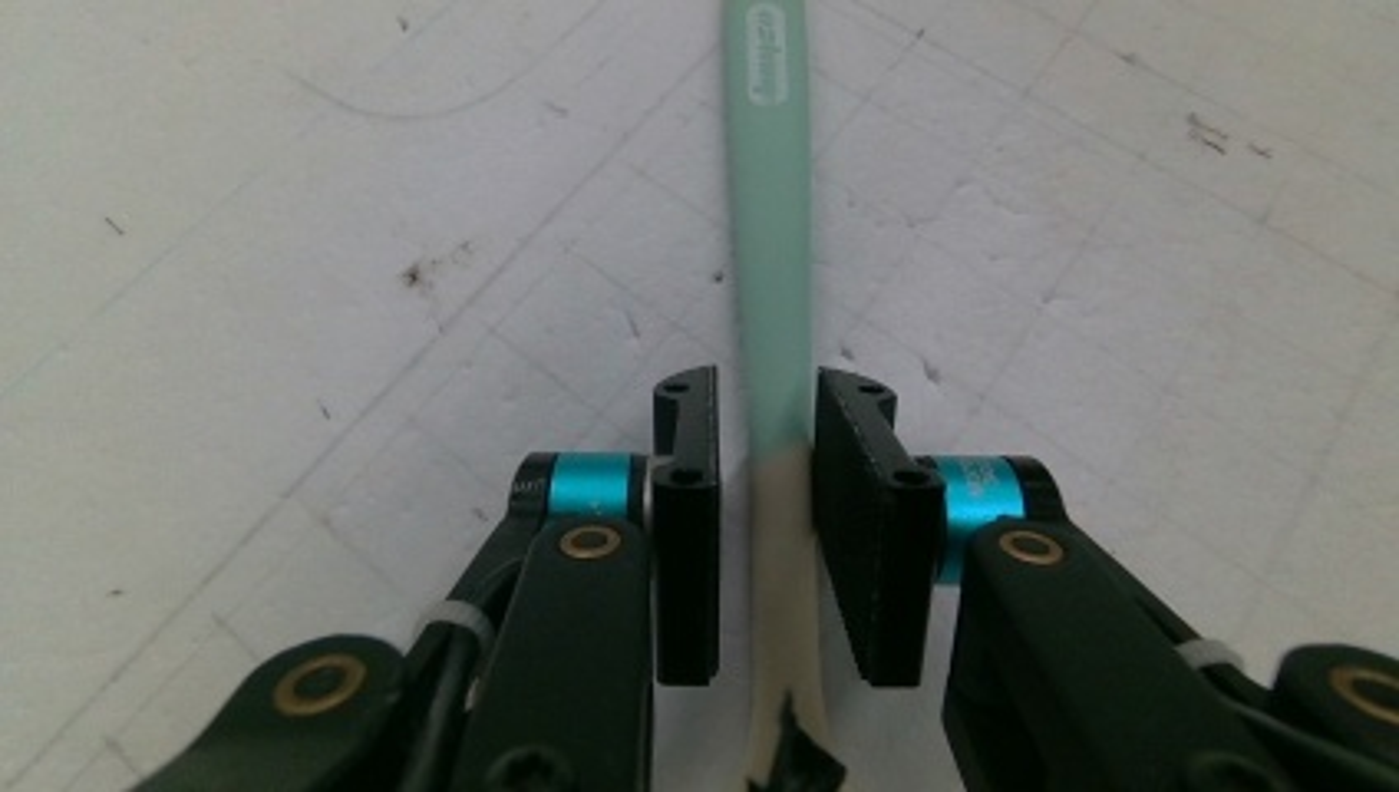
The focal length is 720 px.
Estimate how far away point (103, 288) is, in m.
0.124
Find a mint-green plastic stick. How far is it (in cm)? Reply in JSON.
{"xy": [763, 255], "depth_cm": 12.3}
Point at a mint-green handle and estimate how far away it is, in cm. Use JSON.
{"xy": [783, 163], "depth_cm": 12.7}
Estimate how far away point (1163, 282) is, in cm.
12.3
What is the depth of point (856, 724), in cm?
10.1
